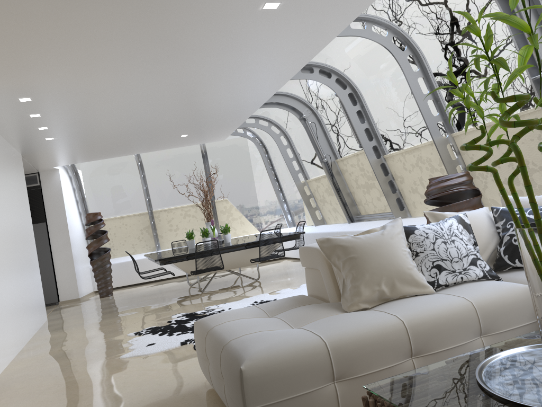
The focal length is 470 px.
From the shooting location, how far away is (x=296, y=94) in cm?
835

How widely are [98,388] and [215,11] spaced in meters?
3.23

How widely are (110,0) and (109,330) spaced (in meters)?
4.19

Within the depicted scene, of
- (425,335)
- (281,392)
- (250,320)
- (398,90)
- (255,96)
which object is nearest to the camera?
(281,392)

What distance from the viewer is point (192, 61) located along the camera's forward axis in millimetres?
5054

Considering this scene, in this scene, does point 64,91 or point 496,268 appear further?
point 64,91

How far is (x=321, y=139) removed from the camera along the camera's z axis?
28.1 feet

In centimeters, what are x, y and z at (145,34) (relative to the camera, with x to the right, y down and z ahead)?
(-112, -151, 418)

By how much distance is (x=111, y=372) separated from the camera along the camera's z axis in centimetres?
412

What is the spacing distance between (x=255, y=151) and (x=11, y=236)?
631 cm

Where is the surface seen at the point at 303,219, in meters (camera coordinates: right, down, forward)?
(0.79, 0.39, 11.45)

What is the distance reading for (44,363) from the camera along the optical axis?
4.91 m

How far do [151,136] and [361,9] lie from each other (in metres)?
5.17

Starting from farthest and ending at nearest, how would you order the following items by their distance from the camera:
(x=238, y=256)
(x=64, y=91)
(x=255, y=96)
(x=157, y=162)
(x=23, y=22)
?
(x=157, y=162) > (x=238, y=256) > (x=255, y=96) > (x=64, y=91) > (x=23, y=22)

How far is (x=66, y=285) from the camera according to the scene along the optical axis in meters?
10.2

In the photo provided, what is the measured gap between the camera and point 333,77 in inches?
280

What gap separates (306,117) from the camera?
851 cm

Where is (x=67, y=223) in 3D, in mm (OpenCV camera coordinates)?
(-4434, 444, 10227)

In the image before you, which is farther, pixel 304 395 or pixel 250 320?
pixel 250 320

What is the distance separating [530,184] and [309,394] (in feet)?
4.53

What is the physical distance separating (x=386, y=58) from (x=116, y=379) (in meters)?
4.97

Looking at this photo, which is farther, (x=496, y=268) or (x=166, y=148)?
(x=166, y=148)

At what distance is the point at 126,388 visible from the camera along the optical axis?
11.9ft
